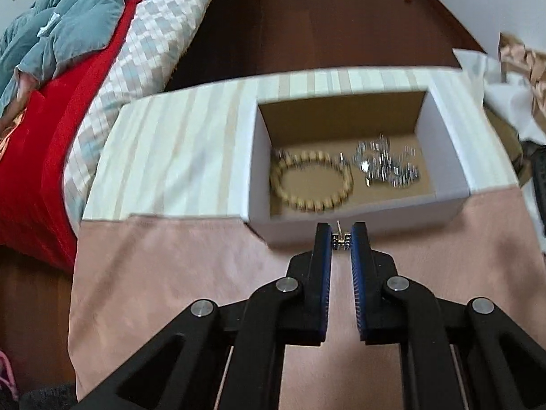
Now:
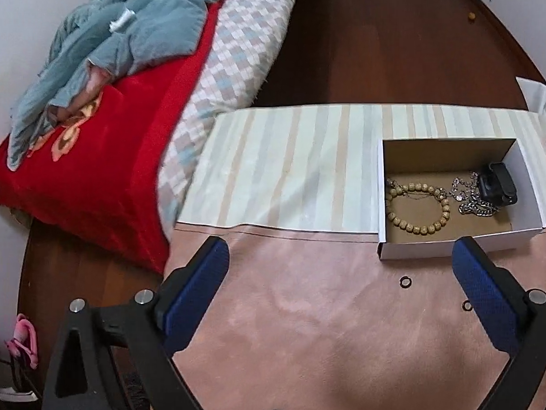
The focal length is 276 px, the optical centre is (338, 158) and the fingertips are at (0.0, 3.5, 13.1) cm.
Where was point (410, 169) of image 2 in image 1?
[305, 137]
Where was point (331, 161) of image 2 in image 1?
[219, 137]
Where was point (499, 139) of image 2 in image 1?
[407, 92]
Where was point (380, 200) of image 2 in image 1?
[249, 171]
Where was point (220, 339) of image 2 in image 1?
[119, 342]
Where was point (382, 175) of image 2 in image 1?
[261, 144]
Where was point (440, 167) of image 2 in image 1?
[341, 133]
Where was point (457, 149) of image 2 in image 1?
[356, 109]
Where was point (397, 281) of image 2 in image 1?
[286, 267]
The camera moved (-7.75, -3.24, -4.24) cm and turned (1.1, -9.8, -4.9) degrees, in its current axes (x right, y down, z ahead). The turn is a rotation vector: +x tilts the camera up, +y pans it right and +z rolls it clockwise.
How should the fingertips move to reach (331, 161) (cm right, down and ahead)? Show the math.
Match in image 1: (219, 137)
Lens distortion: too large to triangulate
Depth by eye ≈ 37.8 cm
Right of the camera = (x - centre x) * depth / focal length = (331 - 338) * 37.8 / 276 = -1.0 cm
Down from the camera = (y - centre y) * depth / focal length = (161 - 158) * 37.8 / 276 = 0.4 cm
From the fingertips = (right, down, depth) - fingertips = (-1.0, 0.4, 37.8) - (0.0, 3.5, 13.1) = (-1.0, -3.1, 24.7) cm
Would the fingertips close on that exact spot? no
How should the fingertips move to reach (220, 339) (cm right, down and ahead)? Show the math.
Match in image 1: (119, 342)
Lens distortion: too large to triangulate
Depth by eye ≈ 25.2 cm
Right of the camera ≈ -14.0 cm
Down from the camera ≈ 21.3 cm
From the fingertips = (right, down, depth) - fingertips = (-14.0, 21.3, 25.2) - (0.0, 3.5, 13.1) = (-14.0, 17.8, 12.1) cm
Would the fingertips close on that exact spot? no
